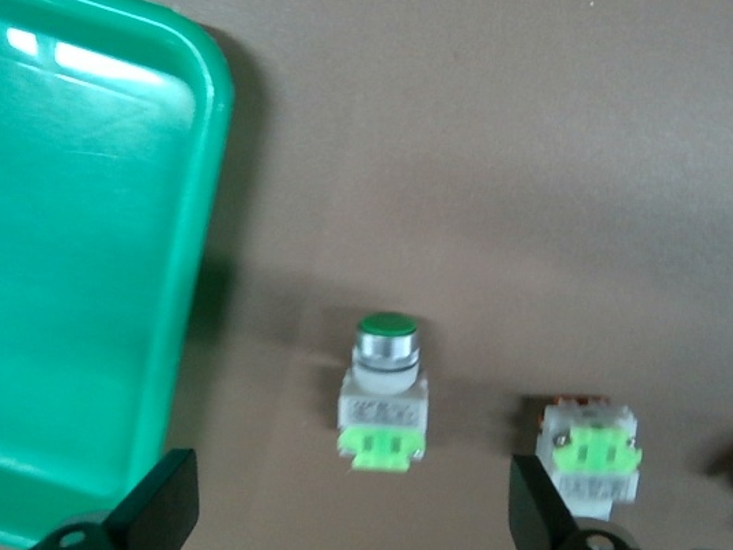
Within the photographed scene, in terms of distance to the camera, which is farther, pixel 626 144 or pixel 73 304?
pixel 73 304

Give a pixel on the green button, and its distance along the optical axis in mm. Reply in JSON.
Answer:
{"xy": [388, 390], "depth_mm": 221}

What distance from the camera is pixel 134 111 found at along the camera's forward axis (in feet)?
0.73

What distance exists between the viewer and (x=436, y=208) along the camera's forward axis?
224 mm

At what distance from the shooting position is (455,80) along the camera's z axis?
0.687ft

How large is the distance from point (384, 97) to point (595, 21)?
0.280ft

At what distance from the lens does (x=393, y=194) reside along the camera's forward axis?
0.22 meters

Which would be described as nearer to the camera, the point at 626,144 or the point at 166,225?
the point at 626,144

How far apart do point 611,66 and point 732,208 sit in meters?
0.08

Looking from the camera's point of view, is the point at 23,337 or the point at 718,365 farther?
the point at 23,337

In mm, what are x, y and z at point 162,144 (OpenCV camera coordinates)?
(-85, -54, 224)

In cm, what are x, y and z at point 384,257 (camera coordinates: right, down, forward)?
(0.8, -0.7, 23.1)

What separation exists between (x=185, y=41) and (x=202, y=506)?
21.9cm

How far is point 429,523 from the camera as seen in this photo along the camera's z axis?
266 mm

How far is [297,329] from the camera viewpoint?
243 millimetres

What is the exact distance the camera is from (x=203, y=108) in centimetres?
19.5

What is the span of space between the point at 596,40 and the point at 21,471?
0.33m

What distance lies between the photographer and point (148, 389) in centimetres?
22.5
